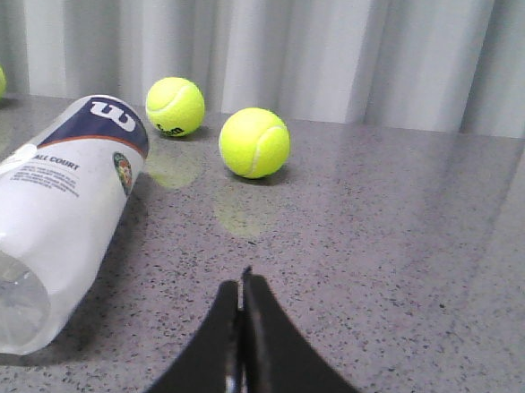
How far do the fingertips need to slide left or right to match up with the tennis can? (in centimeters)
Left: 8.7 cm
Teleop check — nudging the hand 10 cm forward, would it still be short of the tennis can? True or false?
False
